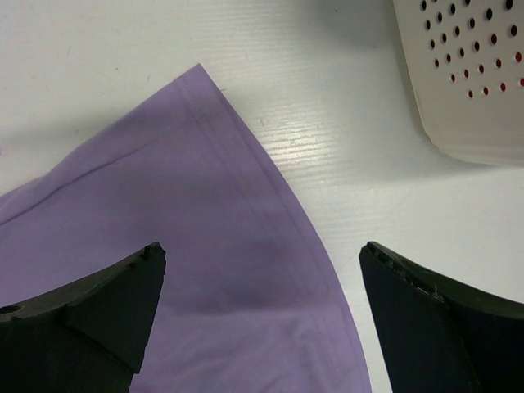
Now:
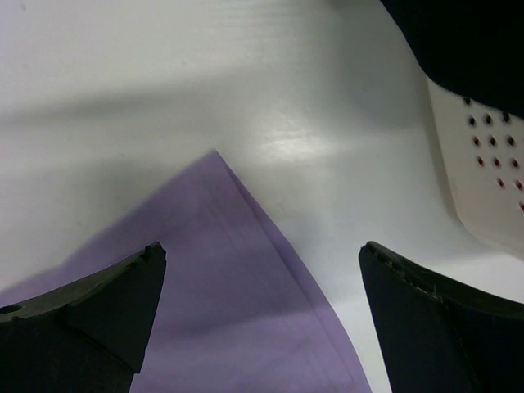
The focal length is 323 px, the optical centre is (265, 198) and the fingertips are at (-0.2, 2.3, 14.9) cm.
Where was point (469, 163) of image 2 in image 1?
[429, 68]
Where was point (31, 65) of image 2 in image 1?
out of view
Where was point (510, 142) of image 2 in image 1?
[457, 32]
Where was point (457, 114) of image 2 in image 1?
[416, 21]
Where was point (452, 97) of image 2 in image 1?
[411, 4]
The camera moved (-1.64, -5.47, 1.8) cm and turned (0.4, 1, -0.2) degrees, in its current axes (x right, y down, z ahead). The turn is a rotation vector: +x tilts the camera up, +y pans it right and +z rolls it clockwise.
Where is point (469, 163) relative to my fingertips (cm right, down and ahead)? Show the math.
In image 1: (429, 68)
Lens distortion: small
Corrected for the turn = (429, 68) rotated by (-0.4, -1, 0.2) degrees = (422, 72)
Shift in y = 72 − 163 = -91 px
Pixels from centre = 72 − 198 = -126 px
Depth = (focal length × move down − pixels from centre × move ahead) ÷ shift = (323 × (-5.47) − (-126) × 1.8) ÷ (-91) = (-1766.81 − (-226.8)) ÷ (-91) = -1540.01 ÷ (-91) = 16.9 cm
Right of the camera = (x − centre x) × depth ÷ focal length = (469 − 265) × 16.9 ÷ 323 = 10.7 cm
Down from the camera = (y − centre y) × depth ÷ focal length = (163 − 198) × 16.9 ÷ 323 = -1.8 cm
Offset = (right, down, depth) − fingertips = (10.7, -1.8, 16.9) − (-0.2, 2.3, 14.9) = (10.9, -4.1, 2.0) cm
Between the fingers? no
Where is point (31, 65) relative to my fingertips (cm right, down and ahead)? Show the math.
In image 1: out of view, so can't triangulate
Depth by eye ≈ 16.8 cm
Right of the camera ≈ -12.4 cm
Down from the camera ≈ -7.0 cm
Offset = (right, down, depth) − fingertips = (-12.4, -7.0, 16.8) − (-0.2, 2.3, 14.9) = (-12.2, -9.3, 1.9) cm
Between the fingers? no
